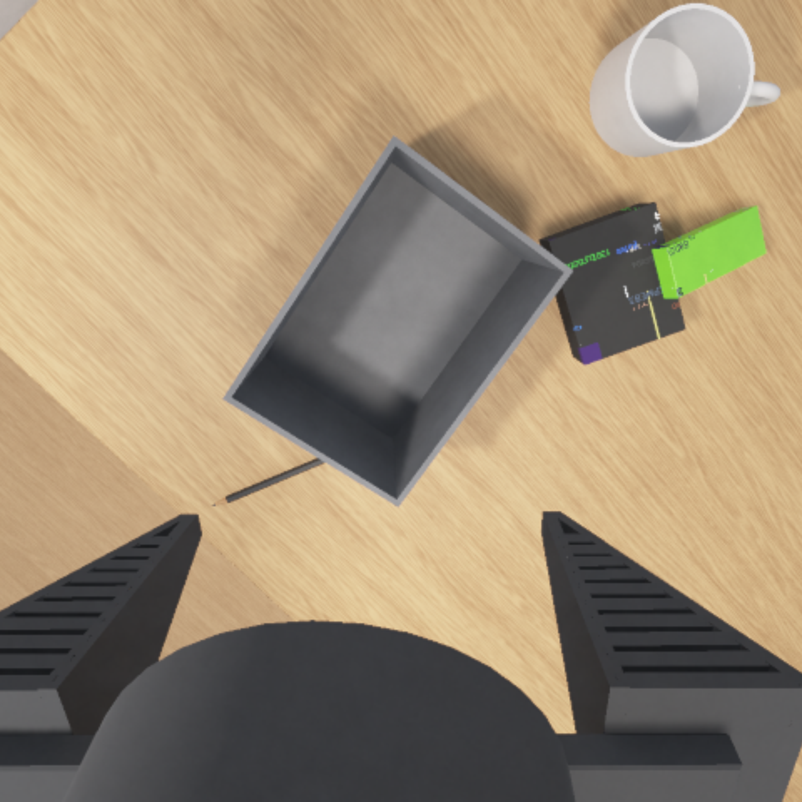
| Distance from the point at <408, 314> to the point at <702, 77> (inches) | 11.6 |
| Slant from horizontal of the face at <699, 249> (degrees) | 23 |
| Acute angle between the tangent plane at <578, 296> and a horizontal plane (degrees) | 0 |
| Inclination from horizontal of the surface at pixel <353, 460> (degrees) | 90 |
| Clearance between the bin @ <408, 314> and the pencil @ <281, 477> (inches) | 0.5 |
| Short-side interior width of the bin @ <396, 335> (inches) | 5.2 |
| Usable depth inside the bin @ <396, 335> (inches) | 5.2 |
